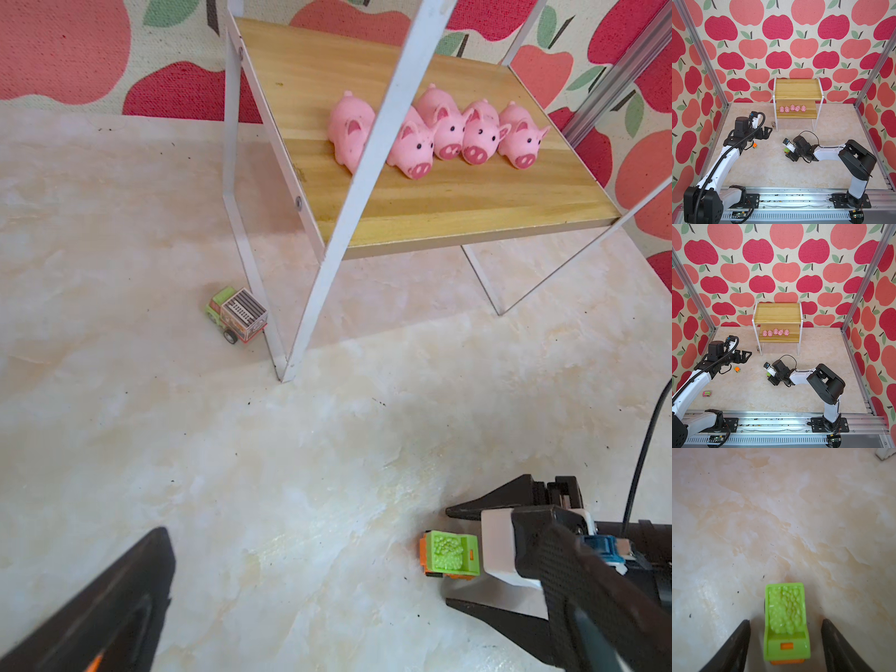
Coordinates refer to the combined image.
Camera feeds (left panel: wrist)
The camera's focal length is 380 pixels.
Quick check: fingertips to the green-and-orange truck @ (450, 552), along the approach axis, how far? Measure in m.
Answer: Roughly 0.120 meters ahead of the tips.
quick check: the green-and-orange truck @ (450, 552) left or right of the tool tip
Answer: From what I can see, right.
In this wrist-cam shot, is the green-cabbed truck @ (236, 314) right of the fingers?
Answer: no
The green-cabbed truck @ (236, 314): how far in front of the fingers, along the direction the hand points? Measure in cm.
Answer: Approx. 21.8 centimeters.
